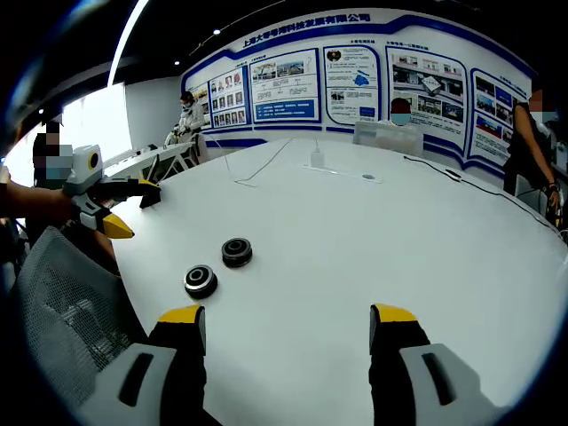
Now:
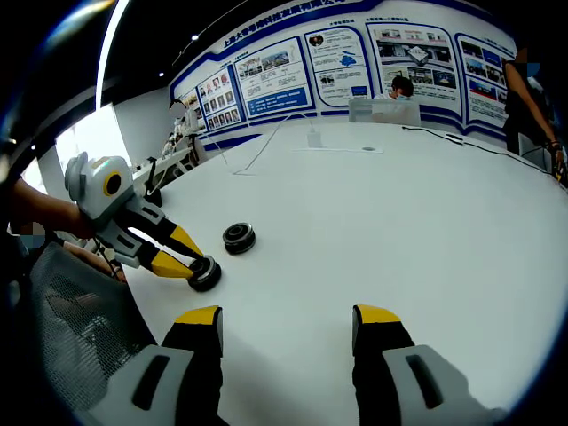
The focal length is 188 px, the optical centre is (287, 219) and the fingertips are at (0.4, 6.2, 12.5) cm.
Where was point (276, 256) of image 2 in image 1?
[272, 274]
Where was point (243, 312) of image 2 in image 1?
[237, 324]
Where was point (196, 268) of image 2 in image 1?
[195, 276]
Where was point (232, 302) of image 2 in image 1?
[226, 313]
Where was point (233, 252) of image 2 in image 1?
[231, 265]
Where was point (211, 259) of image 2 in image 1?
[209, 270]
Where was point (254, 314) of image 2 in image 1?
[247, 327]
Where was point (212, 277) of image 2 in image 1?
[209, 287]
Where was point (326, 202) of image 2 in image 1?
[323, 228]
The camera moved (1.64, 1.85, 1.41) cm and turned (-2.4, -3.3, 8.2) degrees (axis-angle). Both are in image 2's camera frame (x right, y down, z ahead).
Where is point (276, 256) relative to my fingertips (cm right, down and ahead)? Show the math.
Same point in image 1: (272, 274)
Lens distortion: small
Corrected for the turn = (272, 274) rotated by (2.4, 3.3, -8.2) degrees = (290, 266)
Shift in x = 290 - 276 = 14 px
Pixels from centre = 290 - 287 = 3 px
Depth = (focal length * move right - pixels from centre * move ahead) / shift = (188 * 1.64 - 3 * 1.41) / 14 = (308.32 - 4.23) / 14 = 304.09 / 14 = 21.7 cm
Right of the camera = (x - centre x) * depth / focal length = (276 - 287) * 21.7 / 188 = -1.3 cm
Down from the camera = (y - centre y) * depth / focal length = (256 - 219) * 21.7 / 188 = 4.3 cm
Offset = (right, down, depth) - fingertips = (-1.3, 4.3, 21.7) - (0.4, 6.2, 12.5) = (-1.7, -1.9, 9.2) cm
Between the fingers? no
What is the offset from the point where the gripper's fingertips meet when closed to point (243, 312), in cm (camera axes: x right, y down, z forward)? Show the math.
Same point in image 1: (237, 324)
Lens distortion: significant, but it mostly cancels in the depth
Corrected for the turn = (237, 324) rotated by (2.4, 3.3, -8.2) degrees = (264, 318)
Shift in x = 264 - 243 = 21 px
Pixels from centre = 264 - 287 = -23 px
Depth = (focal length * move right - pixels from centre * move ahead) / shift = (188 * 1.64 - (-23) * 1.41) / 21 = (308.32 - (-32.43)) / 21 = 340.75 / 21 = 16.2 cm
Right of the camera ~ -4.3 cm
Down from the camera ~ 9.0 cm
Offset = (right, down, depth) - fingertips = (-4.3, 9.0, 16.2) - (0.4, 6.2, 12.5) = (-4.7, 2.8, 3.7) cm
Between the fingers? no
